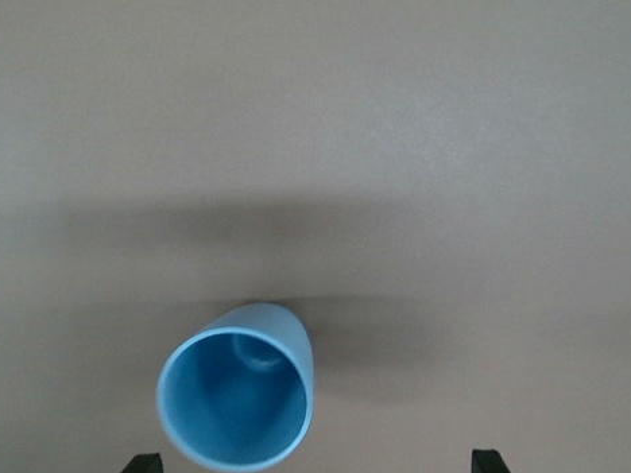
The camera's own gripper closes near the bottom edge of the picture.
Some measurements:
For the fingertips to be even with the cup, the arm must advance 7.0 inches.
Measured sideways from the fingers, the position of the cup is 2.5 inches to the left.
